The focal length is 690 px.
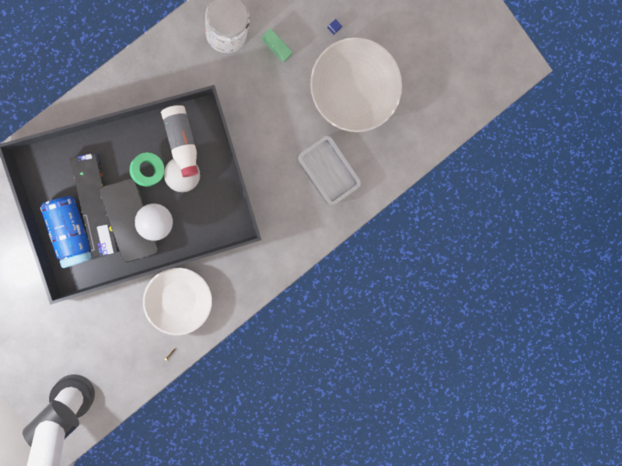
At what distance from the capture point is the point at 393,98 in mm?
1358

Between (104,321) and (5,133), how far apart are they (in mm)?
902

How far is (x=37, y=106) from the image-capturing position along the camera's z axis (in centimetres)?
196.5

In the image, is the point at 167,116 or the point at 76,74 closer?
the point at 167,116

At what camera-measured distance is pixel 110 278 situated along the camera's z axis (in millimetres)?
1328

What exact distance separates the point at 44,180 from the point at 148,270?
261mm

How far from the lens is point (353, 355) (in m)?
2.14

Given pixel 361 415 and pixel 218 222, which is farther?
pixel 361 415

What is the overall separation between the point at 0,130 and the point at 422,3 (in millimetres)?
1255

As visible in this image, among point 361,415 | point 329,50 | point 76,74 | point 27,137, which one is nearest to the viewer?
point 27,137

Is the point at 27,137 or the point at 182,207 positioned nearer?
the point at 27,137

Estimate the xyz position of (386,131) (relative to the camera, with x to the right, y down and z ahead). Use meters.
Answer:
(0.152, -0.205, 1.392)

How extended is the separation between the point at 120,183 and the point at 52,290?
23.4 centimetres

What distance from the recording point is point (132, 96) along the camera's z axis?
131.7 centimetres

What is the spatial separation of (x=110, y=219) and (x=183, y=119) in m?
0.23

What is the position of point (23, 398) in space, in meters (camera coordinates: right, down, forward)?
(-0.551, 0.319, 1.321)

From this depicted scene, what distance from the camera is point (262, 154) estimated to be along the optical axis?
135.9 centimetres

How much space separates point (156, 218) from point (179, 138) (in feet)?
0.50

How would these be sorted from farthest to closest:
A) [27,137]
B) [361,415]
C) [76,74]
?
[361,415] > [76,74] > [27,137]

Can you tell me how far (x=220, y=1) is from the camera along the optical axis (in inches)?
47.10

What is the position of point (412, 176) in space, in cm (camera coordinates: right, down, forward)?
(20.7, -11.5, 140.5)

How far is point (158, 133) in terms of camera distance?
1.32 m

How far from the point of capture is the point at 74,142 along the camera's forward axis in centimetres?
130.4
